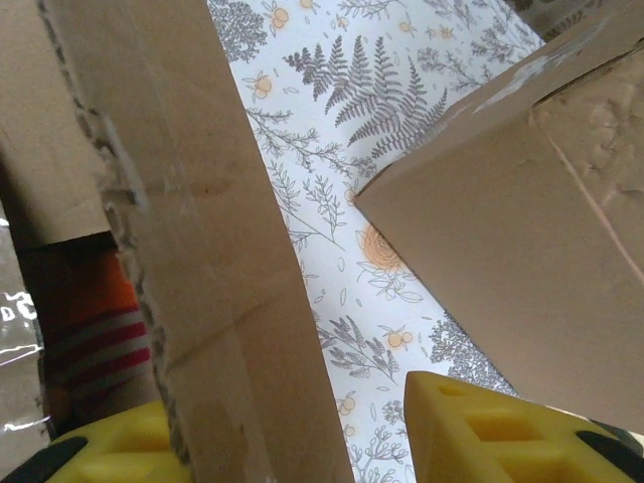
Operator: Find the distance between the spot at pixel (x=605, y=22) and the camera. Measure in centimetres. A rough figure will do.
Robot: 18cm.
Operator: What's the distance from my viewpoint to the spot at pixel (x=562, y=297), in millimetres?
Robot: 207mm.
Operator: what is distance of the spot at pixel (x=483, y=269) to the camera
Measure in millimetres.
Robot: 241mm.
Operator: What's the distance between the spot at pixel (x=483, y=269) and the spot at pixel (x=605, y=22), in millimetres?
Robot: 137mm.
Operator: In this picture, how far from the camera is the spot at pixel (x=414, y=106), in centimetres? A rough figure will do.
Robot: 34cm.
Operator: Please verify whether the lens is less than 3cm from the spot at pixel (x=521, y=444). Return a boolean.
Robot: False
